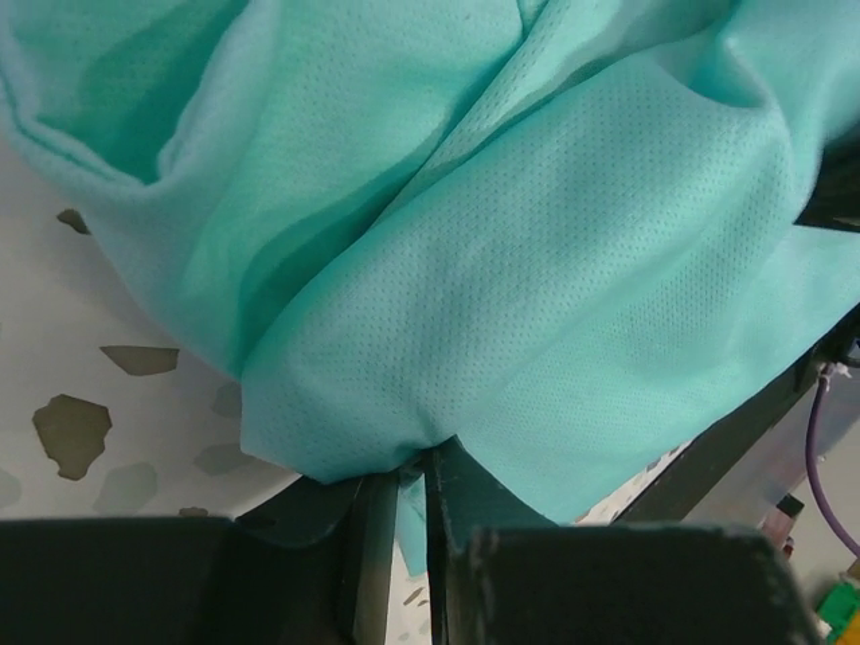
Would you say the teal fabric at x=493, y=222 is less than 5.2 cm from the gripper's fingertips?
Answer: no
